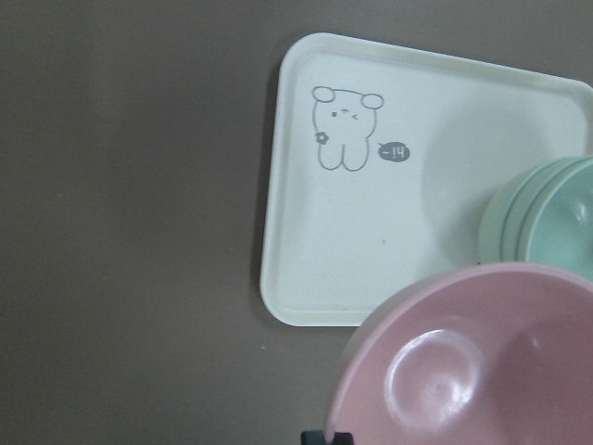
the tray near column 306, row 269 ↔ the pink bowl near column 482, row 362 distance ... 5.8in
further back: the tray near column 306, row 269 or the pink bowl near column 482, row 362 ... the tray
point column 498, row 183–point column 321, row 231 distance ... 6.4in
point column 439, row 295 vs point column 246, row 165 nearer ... point column 439, row 295
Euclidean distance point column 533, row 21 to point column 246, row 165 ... 11.0in
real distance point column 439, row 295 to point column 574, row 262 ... 8.6in
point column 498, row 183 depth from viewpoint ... 14.5in
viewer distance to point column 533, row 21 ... 14.5in
